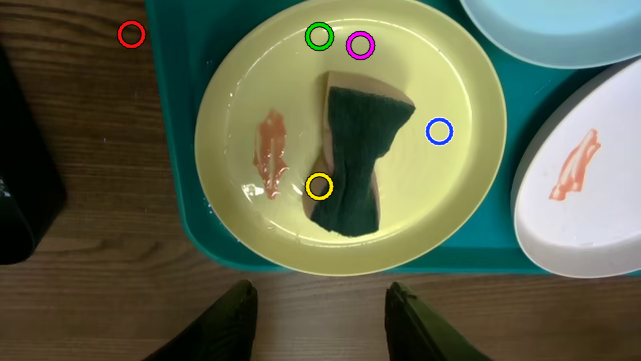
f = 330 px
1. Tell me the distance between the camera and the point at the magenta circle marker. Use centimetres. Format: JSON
{"result_cm": 18.0}
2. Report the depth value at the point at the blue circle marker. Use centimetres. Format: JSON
{"result_cm": 21.0}
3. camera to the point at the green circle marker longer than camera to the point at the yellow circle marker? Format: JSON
{"result": false}
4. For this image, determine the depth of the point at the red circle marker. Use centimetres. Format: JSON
{"result_cm": 17.6}
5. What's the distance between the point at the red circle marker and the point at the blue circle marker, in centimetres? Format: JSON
{"result_cm": 19.0}
